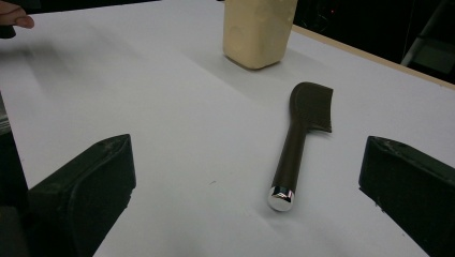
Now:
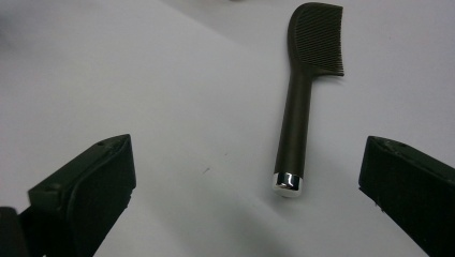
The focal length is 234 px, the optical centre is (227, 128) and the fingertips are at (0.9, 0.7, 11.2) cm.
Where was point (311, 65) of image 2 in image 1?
[307, 121]
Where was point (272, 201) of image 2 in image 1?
[265, 214]
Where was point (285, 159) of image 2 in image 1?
[282, 176]
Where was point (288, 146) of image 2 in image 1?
[284, 168]
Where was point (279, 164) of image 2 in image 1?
[276, 180]
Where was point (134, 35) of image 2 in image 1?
[169, 80]
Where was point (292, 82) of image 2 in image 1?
[291, 128]
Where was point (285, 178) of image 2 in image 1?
[281, 190]
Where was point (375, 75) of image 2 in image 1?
[356, 137]
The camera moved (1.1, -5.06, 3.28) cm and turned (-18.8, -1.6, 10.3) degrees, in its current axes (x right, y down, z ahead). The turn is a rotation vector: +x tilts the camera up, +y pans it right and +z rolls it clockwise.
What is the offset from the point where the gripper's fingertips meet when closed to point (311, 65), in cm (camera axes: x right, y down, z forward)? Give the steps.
Match in image 1: (307, 121)
Lens distortion: small
Corrected for the turn = (307, 121) rotated by (18.8, 1.6, -10.3) degrees = (311, 24)
Shift in y = 24 - 65 = -41 px
Pixels from centre = 24 - 128 = -104 px
Depth = (focal length * move down - pixels from centre * move ahead) / shift = (234 * (-5.06) - (-104) * 3.28) / (-41) = (-1184.04 - (-341.12)) / (-41) = -842.92 / (-41) = 20.6 cm
Right of the camera = (x - centre x) * depth / focal length = (311 - 227) * 20.6 / 234 = 7.4 cm
Down from the camera = (y - centre y) * depth / focal length = (65 - 128) * 20.6 / 234 = -5.5 cm
Offset = (right, down, depth) - fingertips = (7.4, -5.5, 20.6) - (0.9, 0.7, 11.2) = (6.5, -6.2, 9.4) cm
Between the fingers? no
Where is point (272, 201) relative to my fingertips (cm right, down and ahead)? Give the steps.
Match in image 1: (265, 214)
Lens distortion: small
Corrected for the turn = (265, 214) rotated by (18.8, 1.6, -10.3) degrees = (277, 126)
Shift in y = 126 - 201 = -75 px
Pixels from centre = 126 - 128 = -2 px
Depth = (focal length * move down - pixels from centre * move ahead) / shift = (234 * (-5.06) - (-2) * 3.28) / (-75) = (-1184.04 - (-6.56)) / (-75) = -1177.48 / (-75) = 15.7 cm
Right of the camera = (x - centre x) * depth / focal length = (272 - 227) * 15.7 / 234 = 3.0 cm
Down from the camera = (y - centre y) * depth / focal length = (201 - 128) * 15.7 / 234 = 4.9 cm
Offset = (right, down, depth) - fingertips = (3.0, 4.9, 15.7) - (0.9, 0.7, 11.2) = (2.1, 4.2, 4.5) cm
Between the fingers? no
